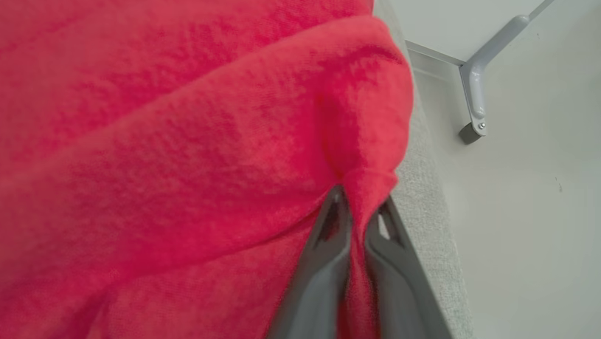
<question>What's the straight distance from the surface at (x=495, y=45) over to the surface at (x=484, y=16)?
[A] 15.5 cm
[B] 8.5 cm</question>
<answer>B</answer>
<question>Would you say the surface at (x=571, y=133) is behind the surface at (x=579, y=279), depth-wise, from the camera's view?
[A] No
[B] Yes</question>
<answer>B</answer>
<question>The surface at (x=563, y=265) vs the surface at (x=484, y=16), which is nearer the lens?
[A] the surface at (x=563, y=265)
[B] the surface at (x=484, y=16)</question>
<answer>B</answer>
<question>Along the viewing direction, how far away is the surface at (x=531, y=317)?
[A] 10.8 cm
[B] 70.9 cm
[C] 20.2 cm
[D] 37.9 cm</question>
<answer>B</answer>
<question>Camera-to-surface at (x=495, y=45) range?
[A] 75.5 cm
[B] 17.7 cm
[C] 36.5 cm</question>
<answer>A</answer>
